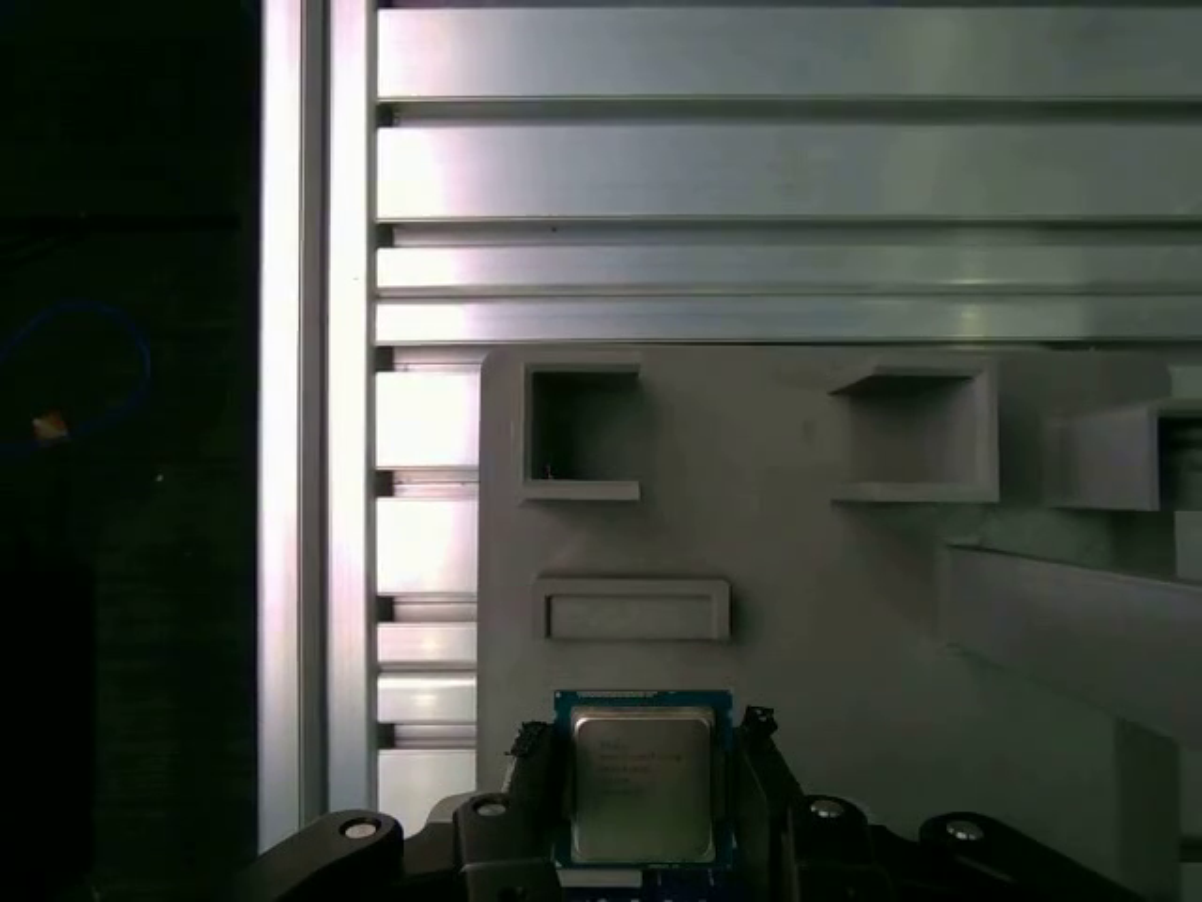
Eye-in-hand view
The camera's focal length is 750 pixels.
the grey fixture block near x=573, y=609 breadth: 0.018 m
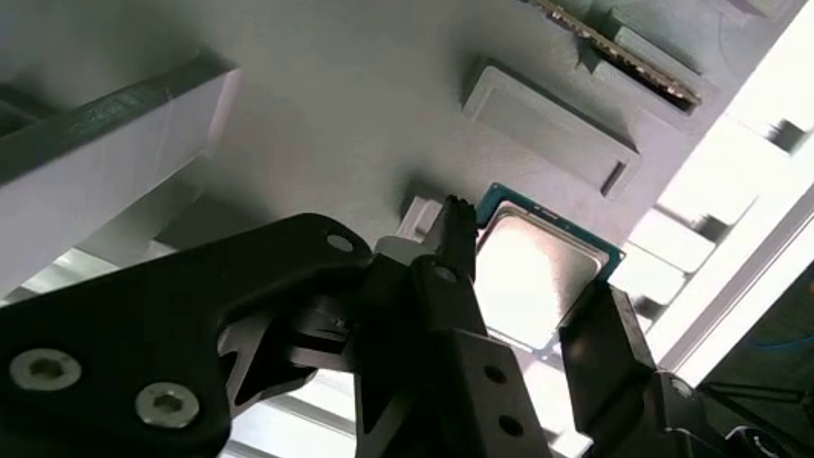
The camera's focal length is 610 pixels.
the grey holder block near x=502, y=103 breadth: 0.016 m
